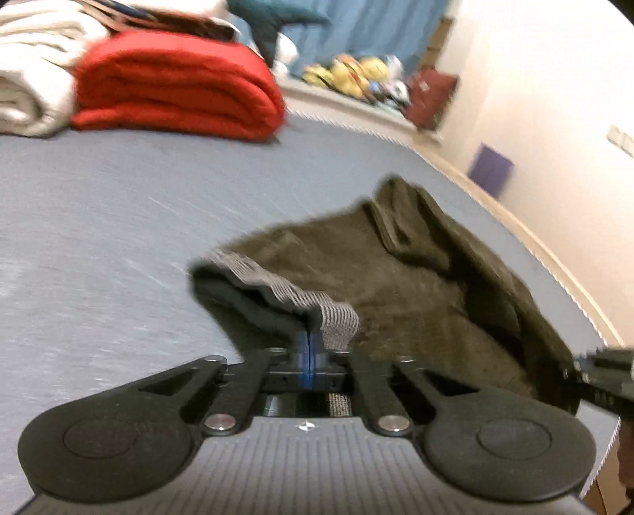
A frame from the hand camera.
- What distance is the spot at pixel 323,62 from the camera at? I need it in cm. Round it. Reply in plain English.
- About 150 cm.
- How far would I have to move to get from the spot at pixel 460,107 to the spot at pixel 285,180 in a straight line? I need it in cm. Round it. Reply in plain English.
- My estimate is 131 cm.
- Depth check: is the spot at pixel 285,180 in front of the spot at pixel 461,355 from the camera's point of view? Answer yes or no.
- no
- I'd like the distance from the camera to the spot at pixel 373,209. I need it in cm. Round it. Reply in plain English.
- The camera is 52 cm from the spot at pixel 373,209.
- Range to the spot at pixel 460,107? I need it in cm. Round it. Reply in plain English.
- About 129 cm.
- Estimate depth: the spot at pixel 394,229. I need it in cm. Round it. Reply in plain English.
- About 48 cm from the camera.
